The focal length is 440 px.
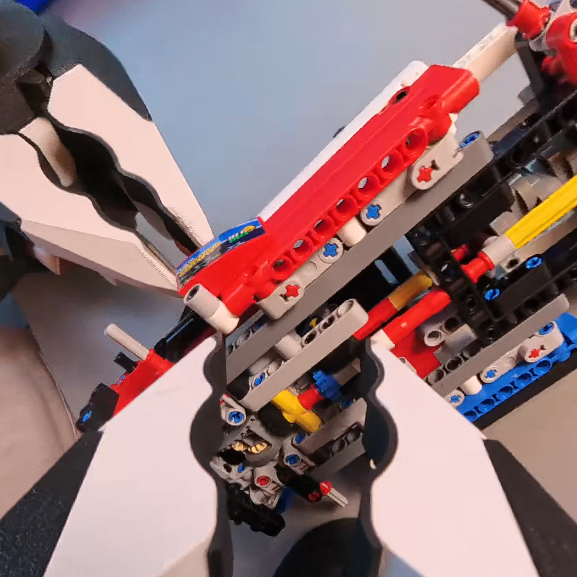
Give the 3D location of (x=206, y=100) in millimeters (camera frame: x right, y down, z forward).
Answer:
(-56, -123, 341)

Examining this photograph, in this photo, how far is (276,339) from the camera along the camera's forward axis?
0.14m

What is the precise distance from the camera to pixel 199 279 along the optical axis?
0.481 ft

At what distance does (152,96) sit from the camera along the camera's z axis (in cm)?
37.5

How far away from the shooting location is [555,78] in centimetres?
13.7

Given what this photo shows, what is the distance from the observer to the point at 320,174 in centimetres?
14.0

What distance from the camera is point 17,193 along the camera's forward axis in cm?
17.6

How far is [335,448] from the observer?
168mm

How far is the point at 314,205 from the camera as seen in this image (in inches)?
5.23

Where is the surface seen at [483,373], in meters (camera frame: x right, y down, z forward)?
(0.073, 0.032, 0.161)

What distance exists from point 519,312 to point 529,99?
0.07 m

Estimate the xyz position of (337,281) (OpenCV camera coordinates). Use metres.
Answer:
(0.015, -0.001, 0.136)

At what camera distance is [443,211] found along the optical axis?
0.14 m
